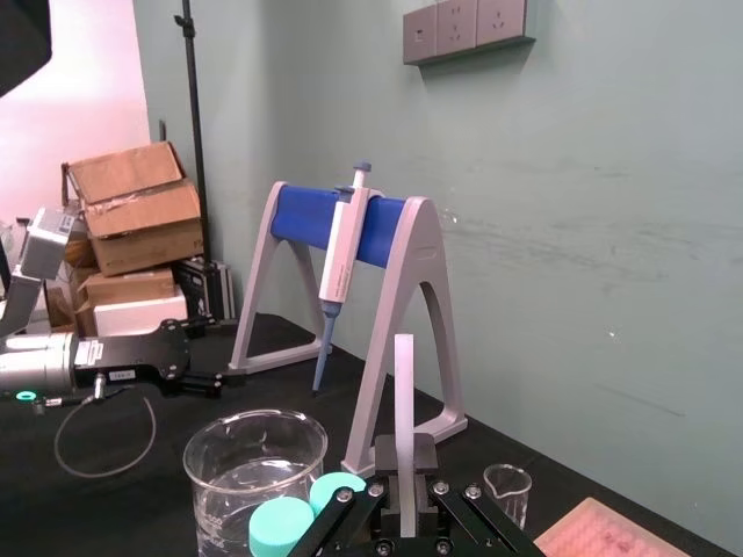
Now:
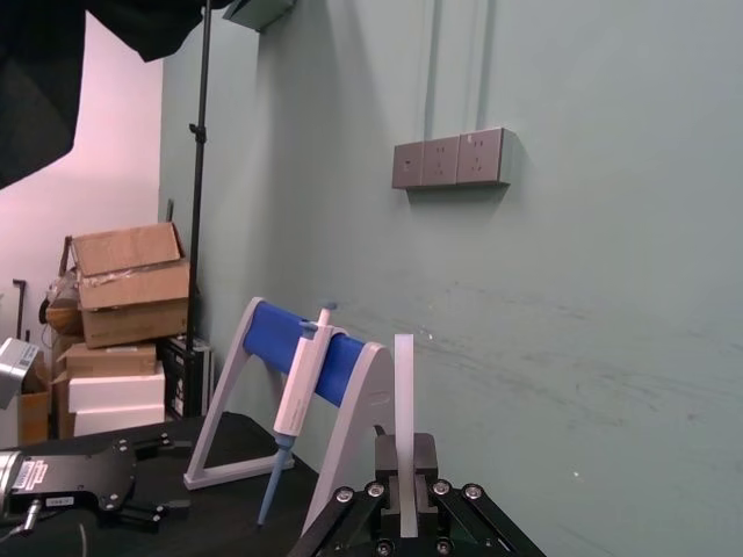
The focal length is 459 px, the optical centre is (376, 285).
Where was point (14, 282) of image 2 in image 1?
[18, 221]
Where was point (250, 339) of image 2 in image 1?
[277, 224]
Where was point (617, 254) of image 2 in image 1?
[658, 100]
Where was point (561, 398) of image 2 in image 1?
[596, 262]
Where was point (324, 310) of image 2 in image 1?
[358, 171]
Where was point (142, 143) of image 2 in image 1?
[121, 60]
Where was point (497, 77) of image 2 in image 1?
out of view
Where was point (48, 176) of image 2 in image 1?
[28, 105]
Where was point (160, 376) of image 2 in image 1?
[180, 298]
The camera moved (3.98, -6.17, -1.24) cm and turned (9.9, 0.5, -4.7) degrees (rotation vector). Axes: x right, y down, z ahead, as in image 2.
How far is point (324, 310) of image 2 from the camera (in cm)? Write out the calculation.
Same point in image 1: (358, 171)
Lens distortion: small
Without the rotation = (358, 171) rotated by (-9.9, -0.5, 4.7) degrees = (360, 251)
Shift in y = 251 - 310 = -59 px
Pixels from centre = 251 - 285 = -34 px
Depth = (focal length * move down - pixels from centre * move ahead) / shift = (459 * (-6.17) - (-34) * (-1.24)) / (-59) = (-2832.03 - 42.16) / (-59) = -2874.19 / (-59) = 48.7 cm
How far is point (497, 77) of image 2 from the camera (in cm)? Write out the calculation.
Same point in image 1: out of view, so can't triangulate
Estimated depth ≈ 78.6 cm
